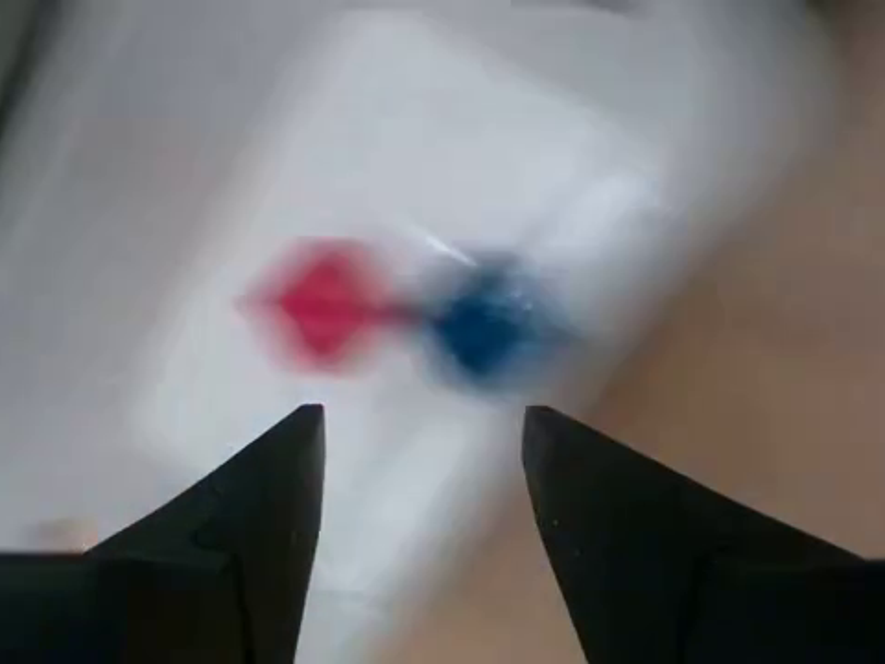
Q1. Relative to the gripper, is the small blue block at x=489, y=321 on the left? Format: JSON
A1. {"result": false}

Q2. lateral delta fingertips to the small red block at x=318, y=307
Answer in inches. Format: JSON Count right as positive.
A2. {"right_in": -1.1}

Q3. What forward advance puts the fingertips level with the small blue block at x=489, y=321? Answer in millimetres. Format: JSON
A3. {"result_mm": 87}

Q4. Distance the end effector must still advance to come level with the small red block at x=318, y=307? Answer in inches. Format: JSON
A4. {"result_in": 4.2}

